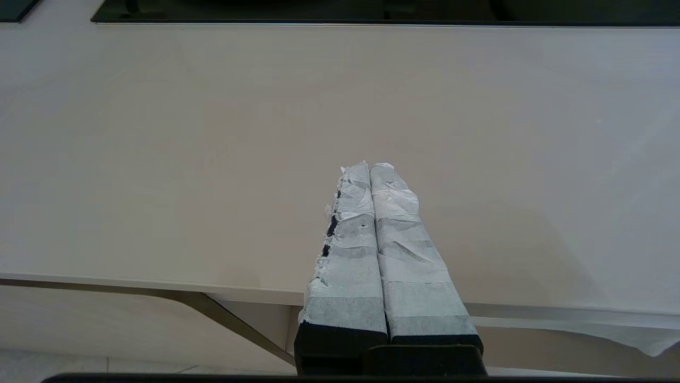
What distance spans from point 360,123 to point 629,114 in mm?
227

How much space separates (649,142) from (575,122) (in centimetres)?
5.6

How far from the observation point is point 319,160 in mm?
275

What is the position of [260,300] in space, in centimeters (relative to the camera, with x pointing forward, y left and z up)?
(22.8, 5.3, -6.9)

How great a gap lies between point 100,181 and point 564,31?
0.46 metres

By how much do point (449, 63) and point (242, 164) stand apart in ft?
0.71

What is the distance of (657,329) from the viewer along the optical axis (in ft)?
0.69

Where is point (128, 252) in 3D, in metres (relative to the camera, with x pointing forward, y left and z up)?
(0.241, 0.149, -0.039)

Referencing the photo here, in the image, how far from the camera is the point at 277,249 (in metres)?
0.24

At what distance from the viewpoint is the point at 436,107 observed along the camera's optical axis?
0.30 m

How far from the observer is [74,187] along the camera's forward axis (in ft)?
0.89

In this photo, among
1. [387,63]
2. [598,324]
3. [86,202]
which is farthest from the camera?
[387,63]

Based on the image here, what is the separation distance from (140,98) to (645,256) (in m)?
0.42

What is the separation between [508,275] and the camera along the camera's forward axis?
0.22m

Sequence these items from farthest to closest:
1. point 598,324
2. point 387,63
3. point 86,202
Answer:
point 387,63
point 86,202
point 598,324

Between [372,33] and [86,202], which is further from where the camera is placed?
[372,33]

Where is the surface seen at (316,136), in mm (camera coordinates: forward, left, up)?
(288, 20, 49)

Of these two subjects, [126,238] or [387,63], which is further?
[387,63]

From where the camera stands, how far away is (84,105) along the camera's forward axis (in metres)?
0.32

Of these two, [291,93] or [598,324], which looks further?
[291,93]

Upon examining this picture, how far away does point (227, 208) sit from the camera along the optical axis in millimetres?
256

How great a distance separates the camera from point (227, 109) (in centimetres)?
30.7

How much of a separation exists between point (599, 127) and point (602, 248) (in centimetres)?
11.2
